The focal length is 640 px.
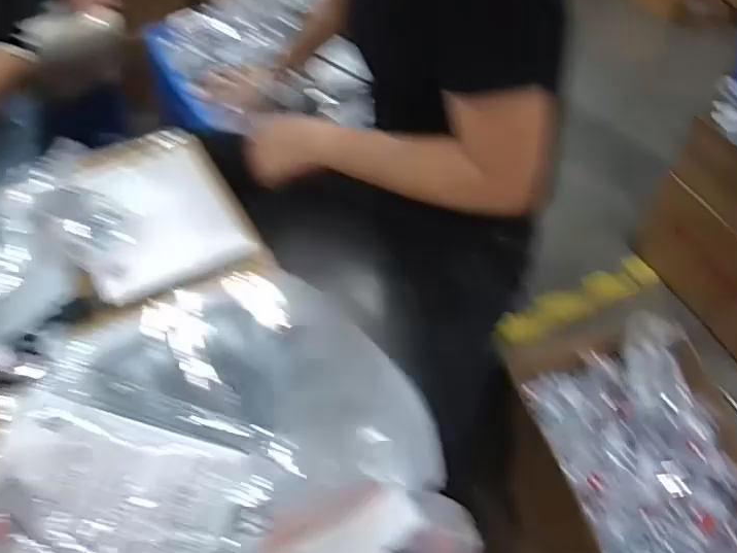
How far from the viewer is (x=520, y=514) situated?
0.760 m

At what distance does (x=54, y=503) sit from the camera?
0.404m

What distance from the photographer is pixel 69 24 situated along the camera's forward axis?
44.95 inches

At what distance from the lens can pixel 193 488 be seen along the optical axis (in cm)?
42.0

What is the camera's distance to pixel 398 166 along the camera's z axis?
589 millimetres

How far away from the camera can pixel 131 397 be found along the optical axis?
484 mm

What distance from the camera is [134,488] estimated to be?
0.416 meters

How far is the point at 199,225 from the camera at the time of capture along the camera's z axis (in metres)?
0.625

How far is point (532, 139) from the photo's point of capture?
574 mm
